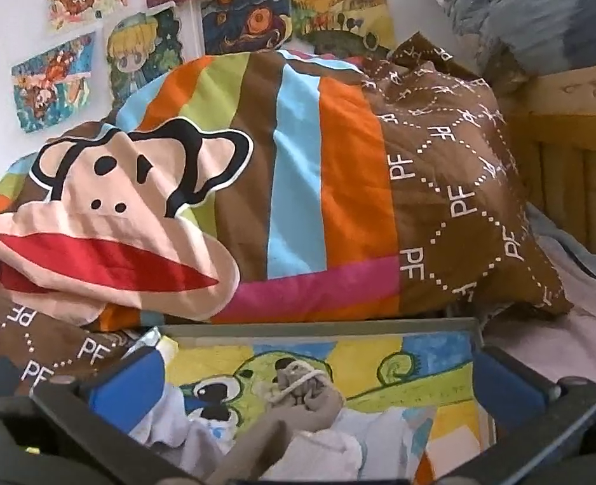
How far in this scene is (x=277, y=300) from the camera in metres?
0.564

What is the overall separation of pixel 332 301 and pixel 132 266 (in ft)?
0.851

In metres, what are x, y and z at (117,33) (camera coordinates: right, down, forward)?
(-0.682, -0.779, 1.554)

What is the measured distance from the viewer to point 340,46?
1.472 meters

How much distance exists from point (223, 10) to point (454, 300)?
1.390m

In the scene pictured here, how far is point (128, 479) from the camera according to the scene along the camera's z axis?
5.7 cm

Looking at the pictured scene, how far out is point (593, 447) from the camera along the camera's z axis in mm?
71

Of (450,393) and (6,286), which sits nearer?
(450,393)

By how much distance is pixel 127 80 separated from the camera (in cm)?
158.4

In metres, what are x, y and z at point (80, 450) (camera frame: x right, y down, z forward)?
(-0.035, 0.033, 0.065)

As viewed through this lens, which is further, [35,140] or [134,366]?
[35,140]

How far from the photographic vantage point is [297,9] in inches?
57.85

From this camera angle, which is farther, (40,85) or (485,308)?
(40,85)

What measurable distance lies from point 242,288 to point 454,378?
10.71 inches

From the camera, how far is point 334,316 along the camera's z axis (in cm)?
55.5

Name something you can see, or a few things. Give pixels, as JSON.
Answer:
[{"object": "tray", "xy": [325, 330]}, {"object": "pouch", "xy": [305, 403]}]

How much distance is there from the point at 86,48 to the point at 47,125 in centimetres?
34.3

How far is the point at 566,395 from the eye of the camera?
7.6 cm
